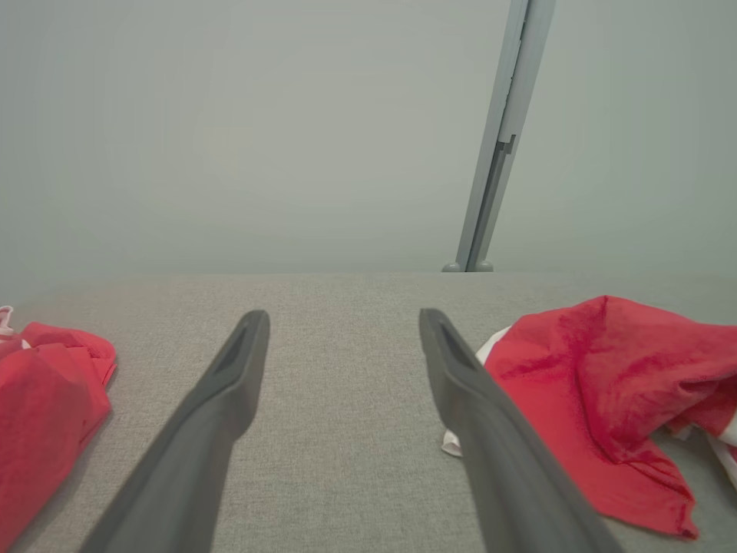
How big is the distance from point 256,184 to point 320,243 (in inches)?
6.37

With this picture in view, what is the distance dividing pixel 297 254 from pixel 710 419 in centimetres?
62.1

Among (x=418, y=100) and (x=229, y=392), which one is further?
(x=418, y=100)

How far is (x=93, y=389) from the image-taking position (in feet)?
0.829

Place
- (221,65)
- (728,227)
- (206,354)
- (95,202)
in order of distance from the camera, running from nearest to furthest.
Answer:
(206,354) → (221,65) → (95,202) → (728,227)

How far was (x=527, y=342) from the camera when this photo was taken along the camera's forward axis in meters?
0.334

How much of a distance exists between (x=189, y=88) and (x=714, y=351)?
678 mm

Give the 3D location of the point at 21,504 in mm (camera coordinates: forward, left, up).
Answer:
(178, 178, -117)

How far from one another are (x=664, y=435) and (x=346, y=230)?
1.822 ft

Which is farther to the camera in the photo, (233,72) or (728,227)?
(728,227)

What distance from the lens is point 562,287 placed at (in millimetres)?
484

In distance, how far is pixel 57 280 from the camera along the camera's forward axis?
2.194 feet

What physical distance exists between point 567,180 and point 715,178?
33.4 cm

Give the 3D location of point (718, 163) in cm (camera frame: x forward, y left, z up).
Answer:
(76.9, -71.4, 23.0)

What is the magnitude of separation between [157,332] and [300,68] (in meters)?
0.452

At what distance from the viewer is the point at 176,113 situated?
22.54 inches

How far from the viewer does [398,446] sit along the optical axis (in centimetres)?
25.5

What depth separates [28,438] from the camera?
180 mm

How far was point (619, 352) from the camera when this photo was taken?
0.282 m

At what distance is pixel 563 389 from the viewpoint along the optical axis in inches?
12.08

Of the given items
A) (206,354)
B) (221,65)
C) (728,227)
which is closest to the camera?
(206,354)

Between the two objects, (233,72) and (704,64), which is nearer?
(233,72)

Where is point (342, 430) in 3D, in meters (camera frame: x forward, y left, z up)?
(0.263, 0.018, -0.106)
